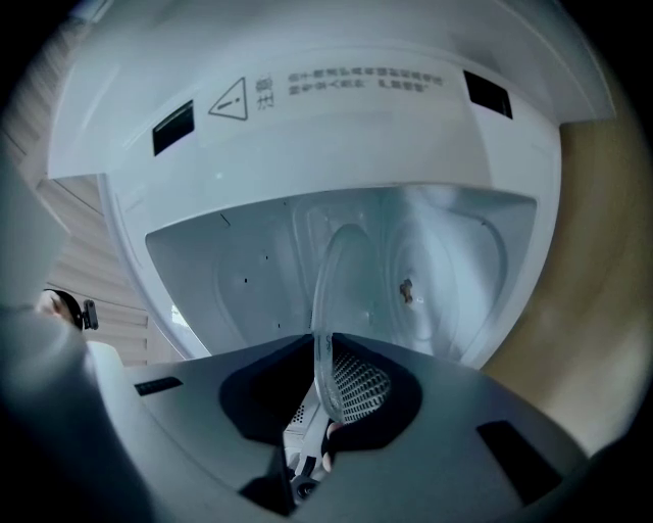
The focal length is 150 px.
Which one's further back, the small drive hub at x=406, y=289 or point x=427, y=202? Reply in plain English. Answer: Comparing the small drive hub at x=406, y=289 with point x=427, y=202, the object at greater depth is the small drive hub at x=406, y=289.
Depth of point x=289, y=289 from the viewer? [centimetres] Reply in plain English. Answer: Seen from the camera, point x=289, y=289 lies at a depth of 29.2 centimetres.
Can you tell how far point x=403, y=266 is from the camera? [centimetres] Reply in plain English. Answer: From where the picture was taken, point x=403, y=266 is about 20.8 centimetres away.
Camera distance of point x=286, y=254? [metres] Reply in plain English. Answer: Relative to the camera, point x=286, y=254 sits at a depth of 0.283 metres.
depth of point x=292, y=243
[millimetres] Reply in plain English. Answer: Measured from the camera, point x=292, y=243 is 296 millimetres away.
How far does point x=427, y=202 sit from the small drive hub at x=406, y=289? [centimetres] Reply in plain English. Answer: A straight line from the small drive hub at x=406, y=289 to point x=427, y=202 would be 12.5 centimetres long.
